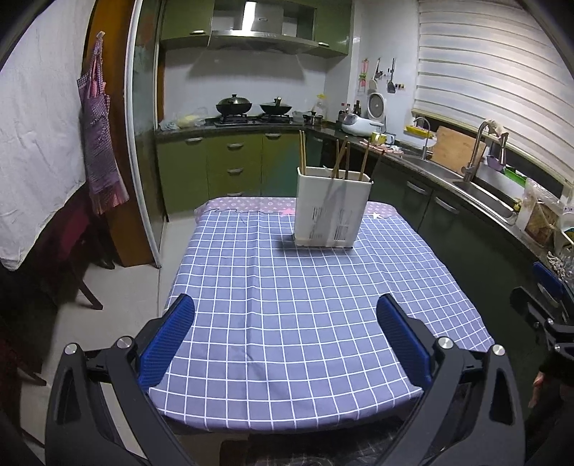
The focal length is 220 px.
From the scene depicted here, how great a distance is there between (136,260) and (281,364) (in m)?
1.480

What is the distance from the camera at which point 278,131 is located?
5.661ft

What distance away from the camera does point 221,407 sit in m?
0.196

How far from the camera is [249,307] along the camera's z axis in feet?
1.092

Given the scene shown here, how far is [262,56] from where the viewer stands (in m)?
1.694

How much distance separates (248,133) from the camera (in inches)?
64.60

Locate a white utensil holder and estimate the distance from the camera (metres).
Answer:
(332, 212), 0.427 metres

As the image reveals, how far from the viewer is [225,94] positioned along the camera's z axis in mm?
1816

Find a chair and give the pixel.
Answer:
[73,229]

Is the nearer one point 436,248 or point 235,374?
point 235,374

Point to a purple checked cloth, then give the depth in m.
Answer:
(298,305), 0.346 m

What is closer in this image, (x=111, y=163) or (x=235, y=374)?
(x=235, y=374)

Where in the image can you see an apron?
[100,143]

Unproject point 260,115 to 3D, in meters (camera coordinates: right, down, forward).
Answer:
(-0.247, -1.215, 2.007)

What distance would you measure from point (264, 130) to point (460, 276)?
5.542 ft

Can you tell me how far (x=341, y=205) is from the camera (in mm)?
418

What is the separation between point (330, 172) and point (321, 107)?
2.196 m

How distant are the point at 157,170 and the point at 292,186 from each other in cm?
125.2

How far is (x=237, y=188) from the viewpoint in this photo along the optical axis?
6.236 feet

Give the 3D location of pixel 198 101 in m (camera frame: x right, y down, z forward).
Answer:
(-0.837, -1.305, 1.757)

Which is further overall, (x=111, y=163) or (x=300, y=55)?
(x=300, y=55)
